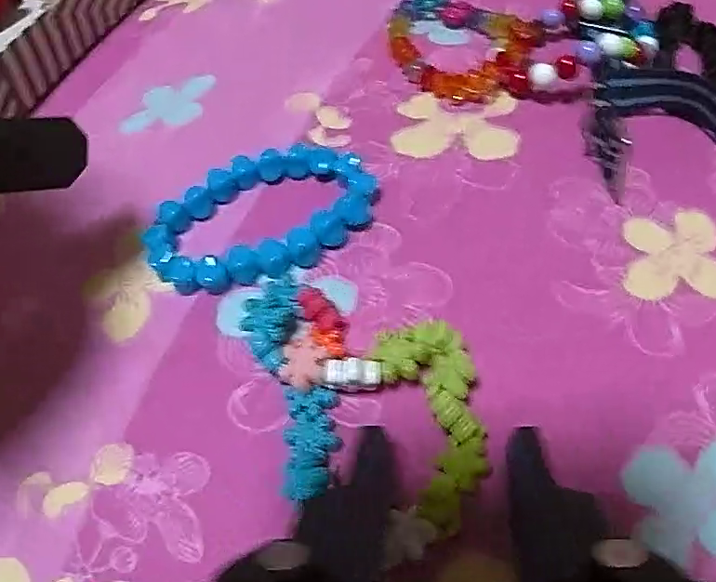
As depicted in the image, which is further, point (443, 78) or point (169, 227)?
point (443, 78)

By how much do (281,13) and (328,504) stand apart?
23.8 centimetres

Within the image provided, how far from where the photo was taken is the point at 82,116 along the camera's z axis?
22.9 centimetres

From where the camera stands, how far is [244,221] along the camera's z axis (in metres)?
0.177

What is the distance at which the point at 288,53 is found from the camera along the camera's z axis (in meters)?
0.232

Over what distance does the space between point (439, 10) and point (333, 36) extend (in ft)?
0.159

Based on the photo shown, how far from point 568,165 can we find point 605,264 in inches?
1.62

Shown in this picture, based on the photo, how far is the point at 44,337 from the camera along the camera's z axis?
6.41 inches

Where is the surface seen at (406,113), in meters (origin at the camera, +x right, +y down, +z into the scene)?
(0.016, -0.063, 0.198)

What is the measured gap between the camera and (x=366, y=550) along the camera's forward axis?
80mm

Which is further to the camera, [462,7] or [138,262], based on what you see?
[462,7]

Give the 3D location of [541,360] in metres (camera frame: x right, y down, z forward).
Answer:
(0.046, 0.018, 0.138)

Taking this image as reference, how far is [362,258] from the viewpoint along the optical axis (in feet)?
0.536

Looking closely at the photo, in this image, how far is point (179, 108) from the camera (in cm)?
21.9

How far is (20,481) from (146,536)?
4.6 centimetres

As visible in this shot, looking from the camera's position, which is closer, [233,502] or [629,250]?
[233,502]

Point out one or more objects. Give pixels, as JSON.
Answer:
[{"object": "green-and-teal bracelet", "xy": [451, 395]}]

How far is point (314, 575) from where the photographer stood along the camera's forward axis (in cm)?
7.4
